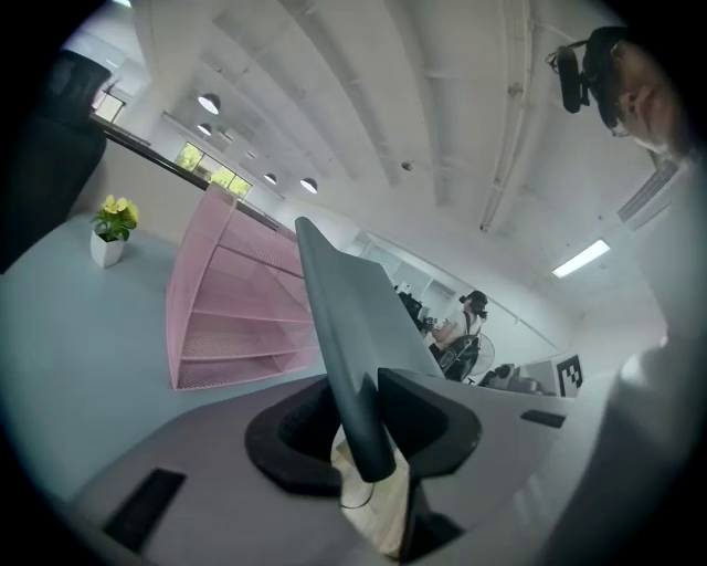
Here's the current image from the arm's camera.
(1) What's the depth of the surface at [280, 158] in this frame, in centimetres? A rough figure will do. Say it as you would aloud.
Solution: Four hundred forty-two centimetres
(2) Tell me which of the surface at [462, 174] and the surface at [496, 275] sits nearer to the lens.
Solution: The surface at [462, 174]
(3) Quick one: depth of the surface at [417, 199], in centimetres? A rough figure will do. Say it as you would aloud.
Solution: Three hundred seventy-nine centimetres
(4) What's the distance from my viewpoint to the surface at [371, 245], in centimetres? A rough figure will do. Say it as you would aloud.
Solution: Five hundred ninety-six centimetres
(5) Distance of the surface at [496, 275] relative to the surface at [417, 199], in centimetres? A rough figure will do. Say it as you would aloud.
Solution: Two hundred fifty-seven centimetres
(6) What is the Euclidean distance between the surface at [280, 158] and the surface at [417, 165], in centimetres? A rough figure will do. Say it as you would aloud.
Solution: Four hundred thirty-eight centimetres
